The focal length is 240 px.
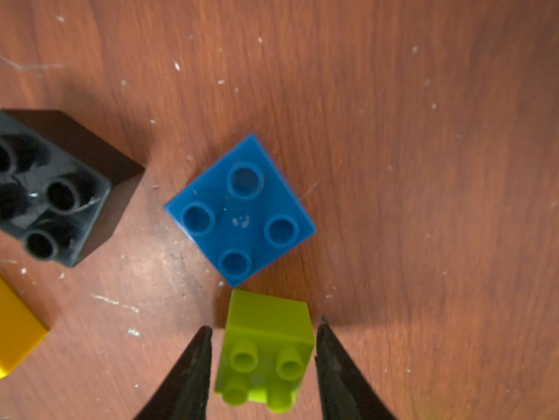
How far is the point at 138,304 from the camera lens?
0.302 feet

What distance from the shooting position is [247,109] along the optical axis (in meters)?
0.072

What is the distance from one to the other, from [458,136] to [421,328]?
0.074 m

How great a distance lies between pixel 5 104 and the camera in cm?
6.7

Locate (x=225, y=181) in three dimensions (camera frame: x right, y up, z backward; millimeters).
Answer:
(-15, 8, -66)

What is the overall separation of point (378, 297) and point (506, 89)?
3.02 inches

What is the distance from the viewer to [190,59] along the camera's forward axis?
6.7 centimetres

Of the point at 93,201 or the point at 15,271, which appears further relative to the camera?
the point at 15,271

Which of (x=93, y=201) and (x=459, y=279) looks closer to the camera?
(x=93, y=201)

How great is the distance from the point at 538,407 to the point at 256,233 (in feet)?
0.559

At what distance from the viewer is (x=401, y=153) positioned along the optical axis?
79mm

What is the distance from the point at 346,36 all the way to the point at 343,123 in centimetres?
2.2

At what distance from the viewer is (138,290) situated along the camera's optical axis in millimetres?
90

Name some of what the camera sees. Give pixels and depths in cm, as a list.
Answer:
- square blue brick (240, 211): 6.9 cm
- lime green brick (267, 349): 7.8 cm

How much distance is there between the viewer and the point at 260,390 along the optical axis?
0.083 metres

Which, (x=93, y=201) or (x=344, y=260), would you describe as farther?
(x=344, y=260)

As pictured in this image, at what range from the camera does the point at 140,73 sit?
67 mm

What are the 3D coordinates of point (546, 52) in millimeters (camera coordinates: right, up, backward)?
(79, 43, -72)
